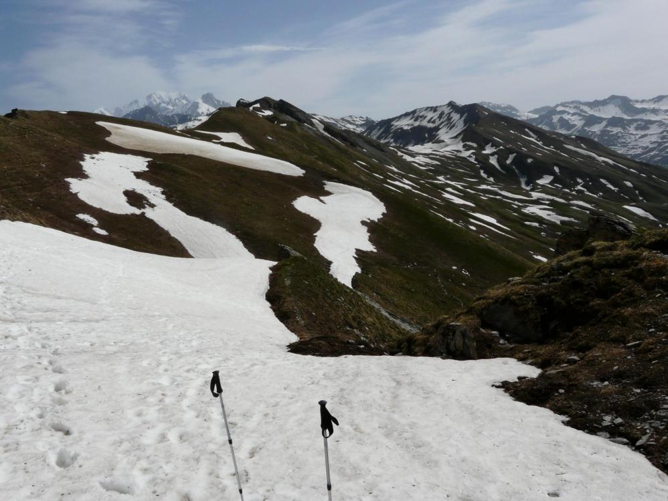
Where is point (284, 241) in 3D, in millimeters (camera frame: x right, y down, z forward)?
(-6657, -1177, 49125)

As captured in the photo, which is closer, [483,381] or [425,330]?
[483,381]

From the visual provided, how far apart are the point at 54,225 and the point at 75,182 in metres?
12.2

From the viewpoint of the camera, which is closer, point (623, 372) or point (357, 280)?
point (623, 372)

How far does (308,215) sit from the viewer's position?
59.5 metres

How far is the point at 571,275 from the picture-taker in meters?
18.4

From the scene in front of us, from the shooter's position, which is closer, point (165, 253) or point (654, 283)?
point (654, 283)

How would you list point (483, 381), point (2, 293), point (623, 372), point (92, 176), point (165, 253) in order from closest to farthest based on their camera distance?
point (623, 372)
point (483, 381)
point (2, 293)
point (165, 253)
point (92, 176)

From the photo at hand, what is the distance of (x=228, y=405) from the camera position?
39.8 ft

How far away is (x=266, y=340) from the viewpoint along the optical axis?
21312 mm

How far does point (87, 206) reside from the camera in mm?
42500

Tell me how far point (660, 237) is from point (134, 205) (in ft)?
166

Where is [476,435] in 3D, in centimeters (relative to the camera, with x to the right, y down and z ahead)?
(418, 542, 1061)

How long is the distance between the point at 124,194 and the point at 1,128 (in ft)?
74.8

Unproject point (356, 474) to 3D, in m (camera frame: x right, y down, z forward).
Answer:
(0.56, 5.58, 9.04)

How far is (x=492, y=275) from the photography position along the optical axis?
200 feet

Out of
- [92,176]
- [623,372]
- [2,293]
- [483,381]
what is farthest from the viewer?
[92,176]

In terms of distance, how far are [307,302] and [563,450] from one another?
74.8 ft

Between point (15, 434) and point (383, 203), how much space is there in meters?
69.4

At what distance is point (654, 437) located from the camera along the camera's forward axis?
9469mm

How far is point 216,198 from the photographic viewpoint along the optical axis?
179ft

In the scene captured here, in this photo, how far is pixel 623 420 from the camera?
10320 millimetres

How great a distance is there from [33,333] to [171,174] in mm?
46702
